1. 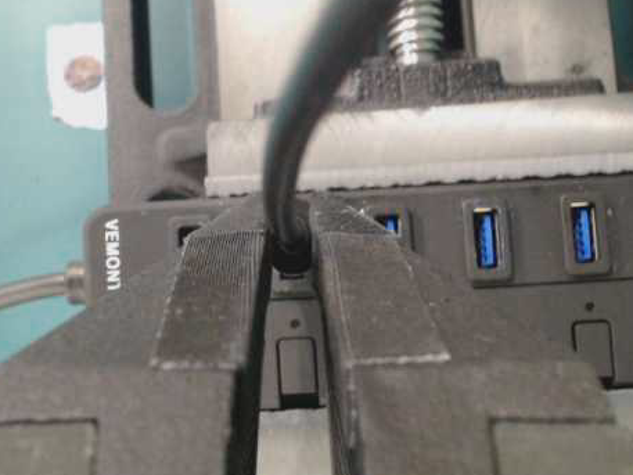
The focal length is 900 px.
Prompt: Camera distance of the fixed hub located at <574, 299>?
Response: 0.191 m

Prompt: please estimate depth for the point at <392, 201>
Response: 0.192 m

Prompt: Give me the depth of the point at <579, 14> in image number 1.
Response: 0.225 m

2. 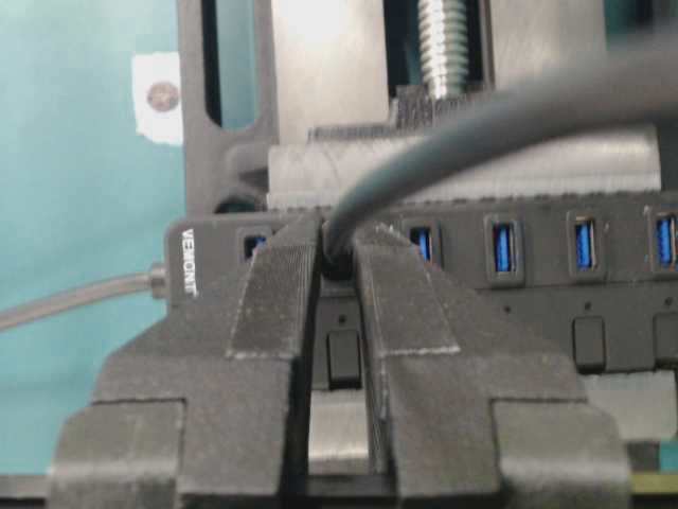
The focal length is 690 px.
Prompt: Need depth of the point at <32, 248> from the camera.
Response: 0.230 m

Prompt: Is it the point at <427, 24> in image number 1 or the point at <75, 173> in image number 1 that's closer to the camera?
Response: the point at <427, 24> in image number 1

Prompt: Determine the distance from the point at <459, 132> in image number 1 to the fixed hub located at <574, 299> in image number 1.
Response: 0.043 m

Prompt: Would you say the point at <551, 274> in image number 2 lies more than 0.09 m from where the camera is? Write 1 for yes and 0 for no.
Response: 1

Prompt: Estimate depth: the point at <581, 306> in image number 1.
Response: 0.191 m

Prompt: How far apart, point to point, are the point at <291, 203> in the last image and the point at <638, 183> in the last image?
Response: 0.088 m

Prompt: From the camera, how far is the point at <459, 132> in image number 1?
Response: 0.195 m

